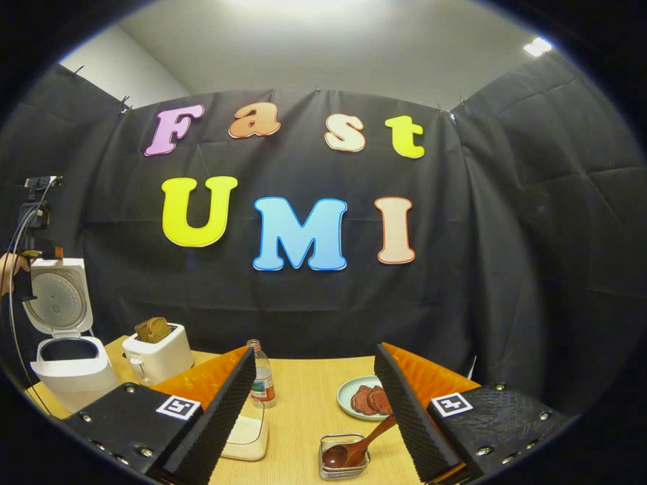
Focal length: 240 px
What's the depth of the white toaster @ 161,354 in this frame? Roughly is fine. About 0.41 m
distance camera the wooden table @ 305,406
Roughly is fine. About 0.44 m
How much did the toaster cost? Can't tell from the photo
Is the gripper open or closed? Open
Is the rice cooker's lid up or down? Up
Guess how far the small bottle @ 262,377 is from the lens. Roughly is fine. About 0.42 m
